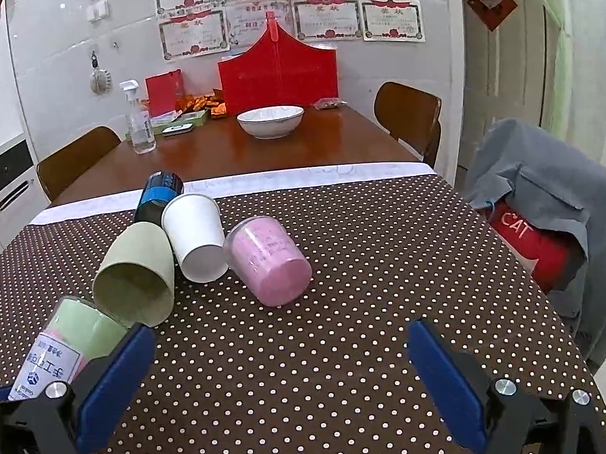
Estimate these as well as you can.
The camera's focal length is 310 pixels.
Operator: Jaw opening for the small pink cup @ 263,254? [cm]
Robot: 5.7 cm
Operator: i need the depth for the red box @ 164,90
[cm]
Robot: 103.0 cm
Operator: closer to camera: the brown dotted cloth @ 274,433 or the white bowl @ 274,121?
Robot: the brown dotted cloth
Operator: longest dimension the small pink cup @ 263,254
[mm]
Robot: 88 mm
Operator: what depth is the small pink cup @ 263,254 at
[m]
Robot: 0.270 m
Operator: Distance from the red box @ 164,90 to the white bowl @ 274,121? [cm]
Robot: 61.2 cm
